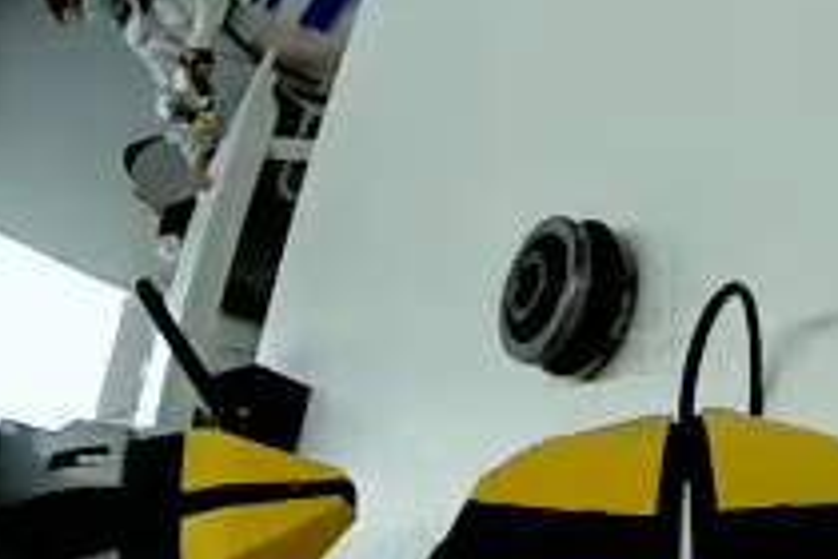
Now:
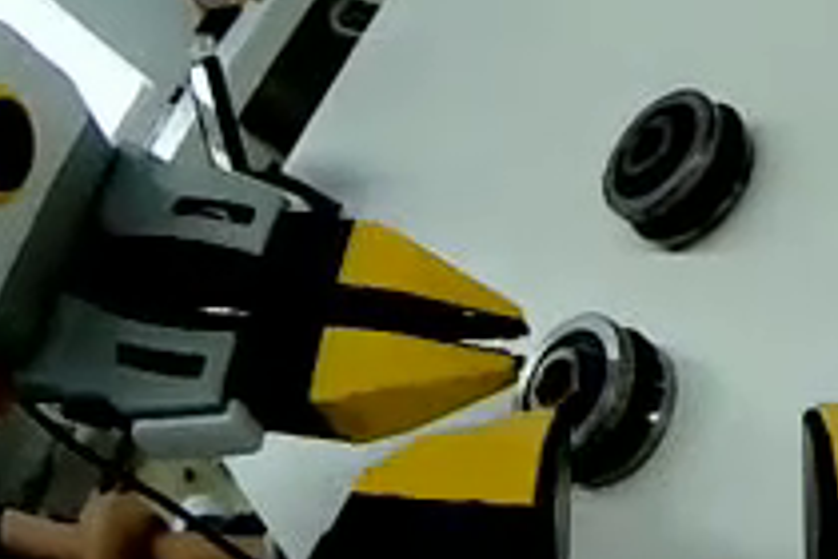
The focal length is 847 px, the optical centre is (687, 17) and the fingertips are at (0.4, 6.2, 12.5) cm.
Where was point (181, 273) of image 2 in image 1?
[65, 518]
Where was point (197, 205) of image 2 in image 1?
[66, 457]
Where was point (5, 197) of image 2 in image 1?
out of view
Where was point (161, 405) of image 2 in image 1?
out of view
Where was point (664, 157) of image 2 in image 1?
[544, 293]
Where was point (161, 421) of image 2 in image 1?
out of view
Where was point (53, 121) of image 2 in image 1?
out of view
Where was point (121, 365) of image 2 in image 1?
out of view
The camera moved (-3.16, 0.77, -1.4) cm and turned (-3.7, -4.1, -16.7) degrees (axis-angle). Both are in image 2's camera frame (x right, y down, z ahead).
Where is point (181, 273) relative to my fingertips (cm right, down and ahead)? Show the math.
Match in image 1: (65, 518)
Lens distortion: too large to triangulate
Depth ≈ 18.9 cm
Right of the camera ≈ -13.4 cm
Down from the camera ≈ 6.8 cm
Offset = (right, down, depth) - fingertips = (-13.4, 6.8, 18.9) - (0.4, 6.2, 12.5) = (-13.8, 0.6, 6.4) cm
If I closed now, would that point be between the fingertips? no
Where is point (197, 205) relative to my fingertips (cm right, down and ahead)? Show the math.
Match in image 1: (66, 457)
Lens distortion: too large to triangulate
Depth ≈ 19.7 cm
Right of the camera ≈ -13.2 cm
Down from the camera ≈ 5.1 cm
Offset = (right, down, depth) - fingertips = (-13.2, 5.1, 19.7) - (0.4, 6.2, 12.5) = (-13.6, -1.1, 7.2) cm
If I closed now, would that point be between the fingertips? no
